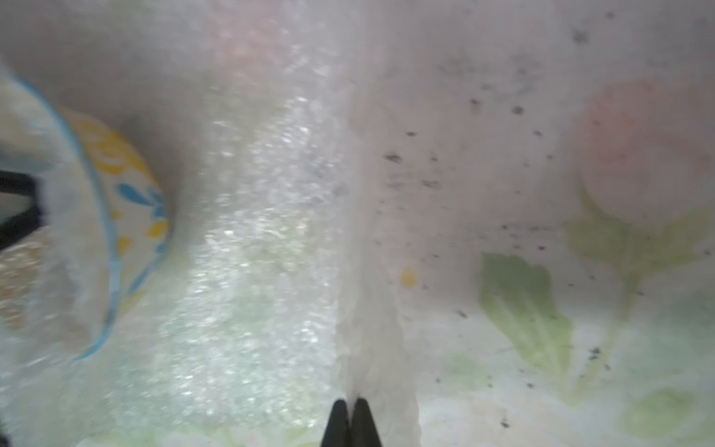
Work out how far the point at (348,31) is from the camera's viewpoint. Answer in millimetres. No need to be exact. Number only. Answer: 122
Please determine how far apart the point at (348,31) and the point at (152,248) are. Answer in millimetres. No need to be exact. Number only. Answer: 130
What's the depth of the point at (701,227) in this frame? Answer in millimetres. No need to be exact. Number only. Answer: 104
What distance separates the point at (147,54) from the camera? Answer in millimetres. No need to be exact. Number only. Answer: 153
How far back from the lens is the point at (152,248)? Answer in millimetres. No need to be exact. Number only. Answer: 153
